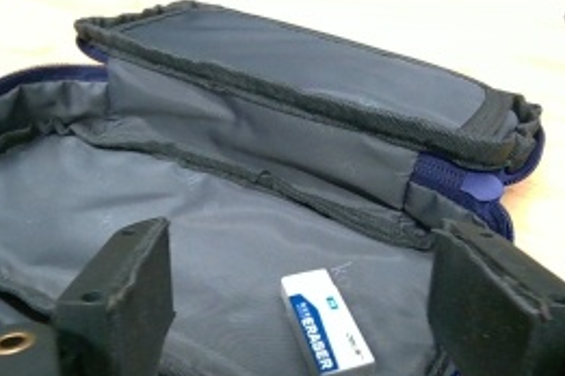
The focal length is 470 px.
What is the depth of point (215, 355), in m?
0.170
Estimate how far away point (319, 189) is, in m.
0.199
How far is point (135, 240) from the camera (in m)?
0.092
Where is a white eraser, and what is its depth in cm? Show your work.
Location: (327, 329)
Endpoints: (301, 337), (351, 318)
Span in pixels = √((351 − 301)² + (337 − 318)²) = 53 px
Actual span ≈ 1.9 cm
Depth = focal length × actual span ÷ span in pixels = 470 × 1.9 ÷ 53 = 16.8 cm
